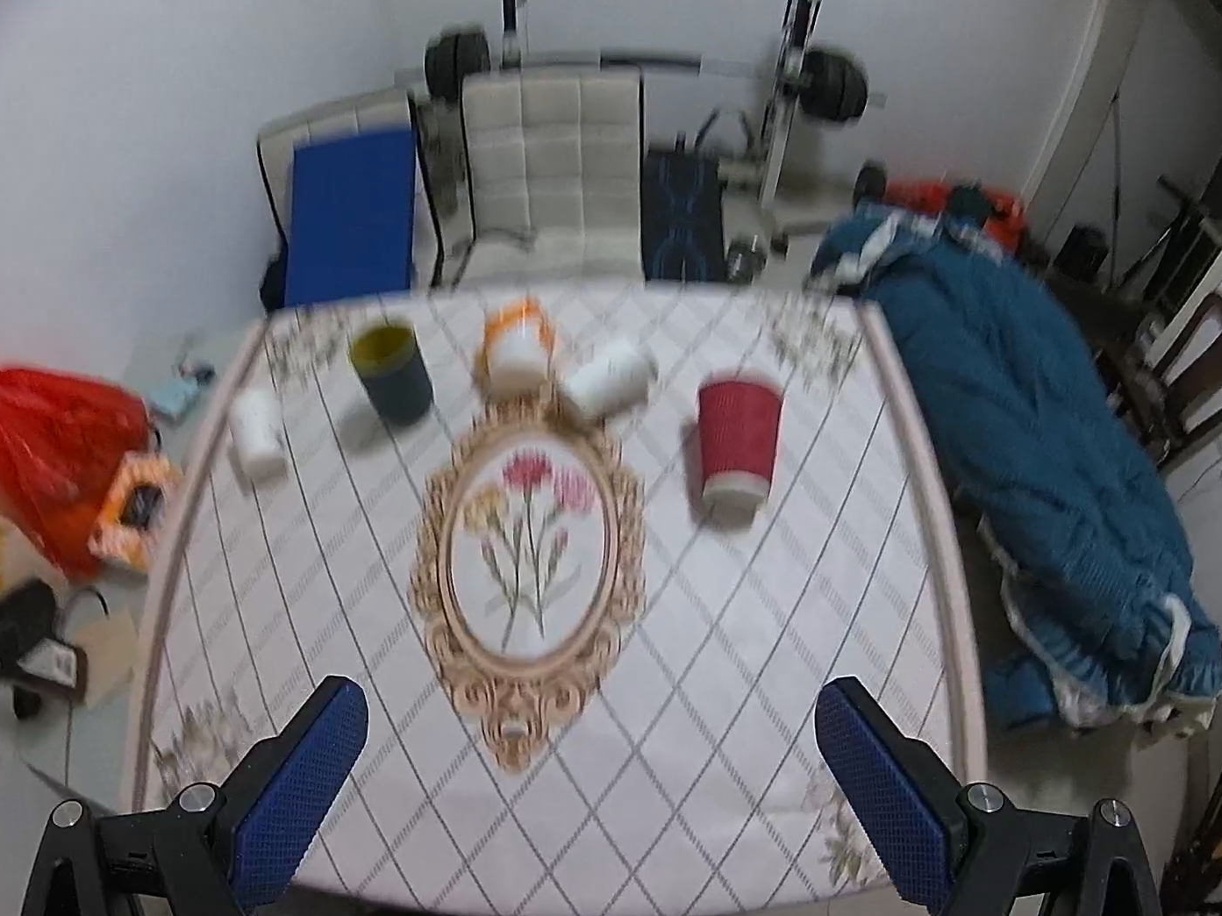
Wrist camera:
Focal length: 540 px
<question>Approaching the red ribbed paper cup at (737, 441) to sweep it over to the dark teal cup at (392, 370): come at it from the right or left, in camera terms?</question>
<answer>Right</answer>
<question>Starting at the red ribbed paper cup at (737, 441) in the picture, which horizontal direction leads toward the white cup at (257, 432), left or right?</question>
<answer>Left</answer>
